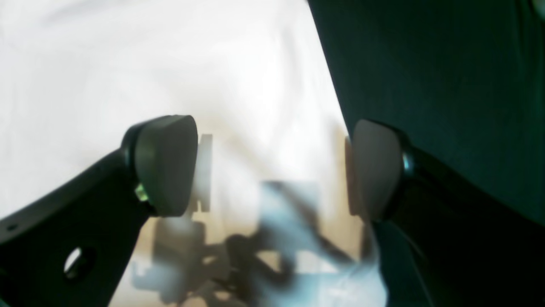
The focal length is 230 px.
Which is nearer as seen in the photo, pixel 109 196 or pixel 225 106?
pixel 109 196

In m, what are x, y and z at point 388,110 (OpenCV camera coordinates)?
(0.073, -0.028, 0.147)

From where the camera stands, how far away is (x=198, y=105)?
0.474 feet

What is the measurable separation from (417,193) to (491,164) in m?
0.133

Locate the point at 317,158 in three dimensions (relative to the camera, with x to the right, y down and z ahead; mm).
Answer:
(28, 3, 145)

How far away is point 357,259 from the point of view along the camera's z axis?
14.4 cm

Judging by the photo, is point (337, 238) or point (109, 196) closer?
point (109, 196)

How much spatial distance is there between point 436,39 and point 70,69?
0.761ft

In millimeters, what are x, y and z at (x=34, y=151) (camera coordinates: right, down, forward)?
(-148, -2, 142)

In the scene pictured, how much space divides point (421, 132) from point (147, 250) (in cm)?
18.6

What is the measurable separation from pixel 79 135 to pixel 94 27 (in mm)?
68

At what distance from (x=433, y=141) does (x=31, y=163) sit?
0.252 metres

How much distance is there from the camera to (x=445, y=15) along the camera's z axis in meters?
0.150

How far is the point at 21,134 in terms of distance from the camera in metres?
0.142

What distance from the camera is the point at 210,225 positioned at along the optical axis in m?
0.143

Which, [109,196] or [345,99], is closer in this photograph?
[109,196]

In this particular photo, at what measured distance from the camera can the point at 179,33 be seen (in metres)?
0.144

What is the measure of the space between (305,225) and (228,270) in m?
0.054

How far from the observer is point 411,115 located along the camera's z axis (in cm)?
14.8

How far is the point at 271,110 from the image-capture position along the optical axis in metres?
0.145

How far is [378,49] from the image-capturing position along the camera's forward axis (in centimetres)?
14.7
